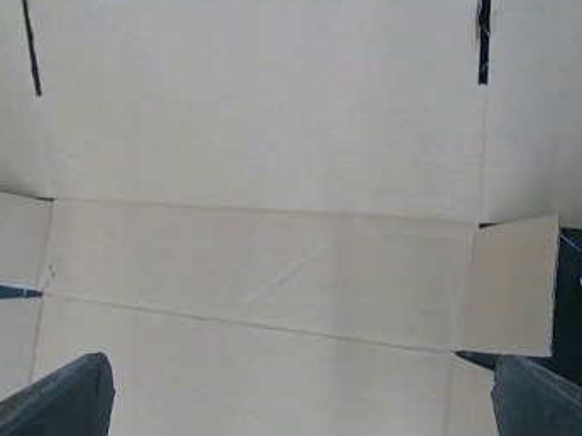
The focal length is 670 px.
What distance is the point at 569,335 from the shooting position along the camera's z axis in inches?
10.82

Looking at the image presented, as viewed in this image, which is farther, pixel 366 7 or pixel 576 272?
pixel 366 7

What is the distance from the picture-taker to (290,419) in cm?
32.0

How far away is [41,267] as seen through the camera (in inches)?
16.05

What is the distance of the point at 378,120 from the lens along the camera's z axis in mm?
329

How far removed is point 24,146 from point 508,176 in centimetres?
29.3

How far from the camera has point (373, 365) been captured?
1.011ft

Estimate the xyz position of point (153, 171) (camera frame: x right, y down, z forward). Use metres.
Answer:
(-0.078, -0.026, 0.384)

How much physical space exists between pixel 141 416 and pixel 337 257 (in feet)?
0.464

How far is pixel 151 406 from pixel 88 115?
173 millimetres

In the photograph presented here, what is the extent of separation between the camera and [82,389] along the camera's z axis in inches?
5.02

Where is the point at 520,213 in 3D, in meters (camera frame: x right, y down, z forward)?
(0.102, -0.002, 0.293)

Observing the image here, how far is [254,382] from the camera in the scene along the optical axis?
33.2cm

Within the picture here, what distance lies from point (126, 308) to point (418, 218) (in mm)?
173

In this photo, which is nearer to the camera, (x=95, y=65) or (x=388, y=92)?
(x=388, y=92)

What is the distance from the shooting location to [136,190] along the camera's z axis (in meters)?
0.387

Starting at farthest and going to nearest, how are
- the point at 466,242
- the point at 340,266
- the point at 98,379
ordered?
the point at 340,266
the point at 466,242
the point at 98,379

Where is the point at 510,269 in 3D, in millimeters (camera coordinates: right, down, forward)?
(97, 23, 290)

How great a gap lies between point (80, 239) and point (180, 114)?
9.8cm

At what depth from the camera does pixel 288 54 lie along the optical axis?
344mm

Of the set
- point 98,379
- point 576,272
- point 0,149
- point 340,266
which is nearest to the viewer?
point 98,379

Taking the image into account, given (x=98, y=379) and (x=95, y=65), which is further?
(x=95, y=65)

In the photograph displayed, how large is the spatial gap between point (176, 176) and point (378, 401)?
167 mm
